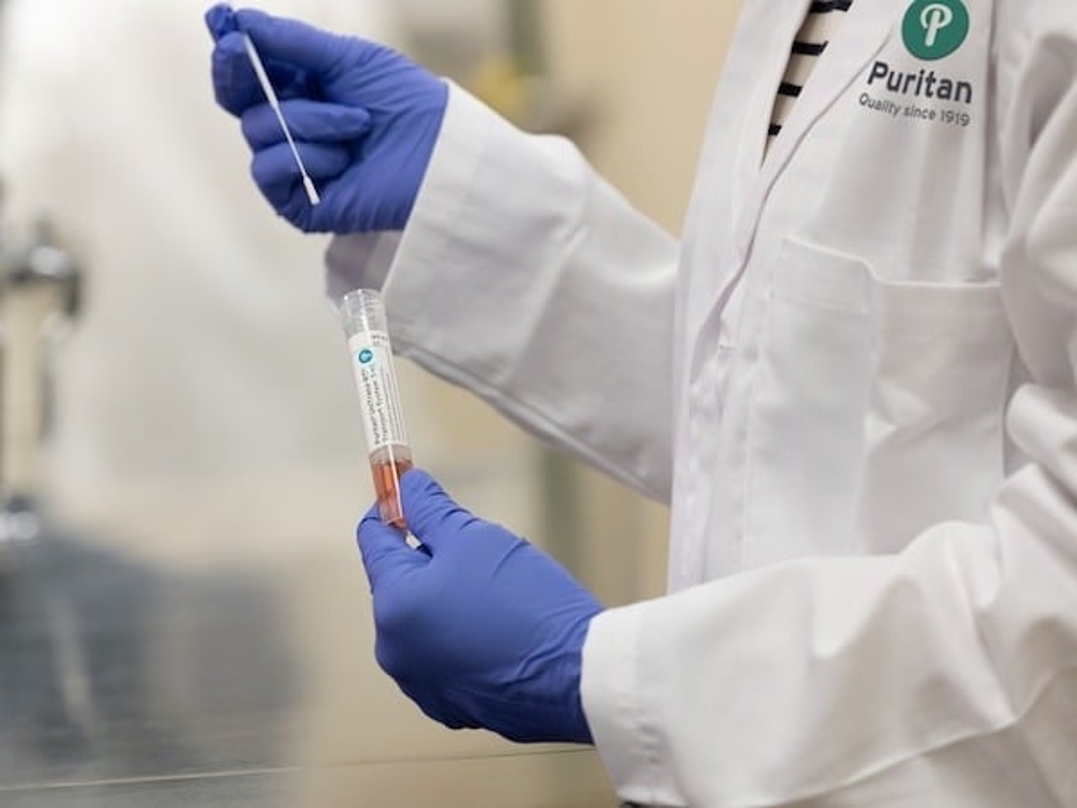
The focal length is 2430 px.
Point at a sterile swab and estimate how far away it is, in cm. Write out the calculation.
Pixel: (280, 115)
Edges: (245, 35), (316, 203)
Apparent size = sqrt((316 - 245)^2 + (203 - 35)^2) = 182 px
Real size: about 7.9 cm
Distance = focal length * real size / apparent size = 2430 * 7.9 / 182 = 105.5 cm
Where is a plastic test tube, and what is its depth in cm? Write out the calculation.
Pixel: (377, 397)
Edges: (359, 289), (401, 528)
Apparent size = sqrt((401 - 359)^2 + (528 - 289)^2) = 243 px
Real size: about 9.3 cm
Distance = focal length * real size / apparent size = 2430 * 9.3 / 243 = 93.0 cm
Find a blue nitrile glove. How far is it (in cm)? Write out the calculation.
Pixel: (478, 620)
Edges: (374, 509), (582, 742)
Apparent size = sqrt((582 - 374)^2 + (742 - 509)^2) = 312 px
Real size: about 11.1 cm
Distance = focal length * real size / apparent size = 2430 * 11.1 / 312 = 86.5 cm
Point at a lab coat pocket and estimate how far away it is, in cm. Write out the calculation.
Pixel: (871, 408)
Edges: (817, 552), (914, 286)
Apparent size = sqrt((914 - 817)^2 + (552 - 286)^2) = 283 px
Real size: about 10.4 cm
Distance = focal length * real size / apparent size = 2430 * 10.4 / 283 = 89.3 cm
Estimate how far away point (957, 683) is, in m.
0.816
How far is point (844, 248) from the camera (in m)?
0.895
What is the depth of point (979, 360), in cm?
87.8
